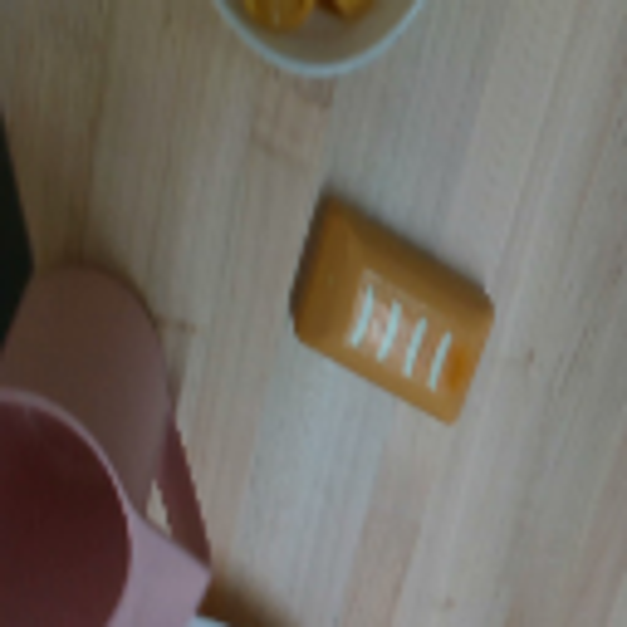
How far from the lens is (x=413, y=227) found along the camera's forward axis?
27.9cm

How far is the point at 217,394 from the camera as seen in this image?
29.1 centimetres

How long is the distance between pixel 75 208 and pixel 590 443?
26.3 centimetres

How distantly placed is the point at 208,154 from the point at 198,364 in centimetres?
7.4

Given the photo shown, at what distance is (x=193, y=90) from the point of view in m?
0.257

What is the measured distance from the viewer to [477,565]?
1.069 ft

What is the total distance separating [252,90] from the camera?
0.259 meters

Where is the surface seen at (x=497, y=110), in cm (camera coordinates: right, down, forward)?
(8.1, -6.7, 27.0)

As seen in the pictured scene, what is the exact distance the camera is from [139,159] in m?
0.262

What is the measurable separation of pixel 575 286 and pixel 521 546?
10.9 centimetres

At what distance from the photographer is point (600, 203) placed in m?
0.284

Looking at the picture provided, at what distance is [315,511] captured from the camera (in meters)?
0.310

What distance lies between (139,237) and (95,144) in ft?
0.112

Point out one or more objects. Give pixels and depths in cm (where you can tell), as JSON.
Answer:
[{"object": "pink cup", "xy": [75, 467]}, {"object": "orange packet", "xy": [394, 311], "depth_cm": 26.1}]

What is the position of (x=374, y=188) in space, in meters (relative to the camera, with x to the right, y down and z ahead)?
(0.027, -0.042, 0.274)
